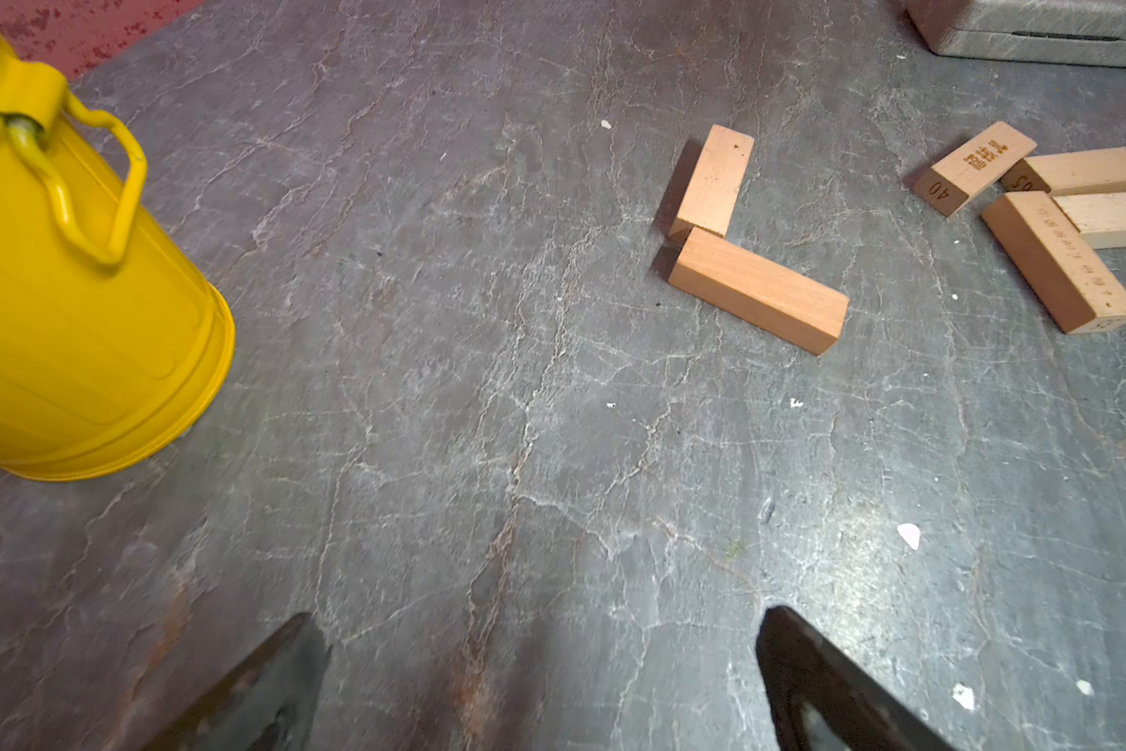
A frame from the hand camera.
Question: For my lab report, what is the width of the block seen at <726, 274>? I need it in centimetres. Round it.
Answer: Maybe 3 cm.

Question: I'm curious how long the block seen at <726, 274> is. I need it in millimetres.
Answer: Roughly 76 mm.

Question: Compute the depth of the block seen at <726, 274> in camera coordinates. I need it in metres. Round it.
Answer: Close to 0.21 m.

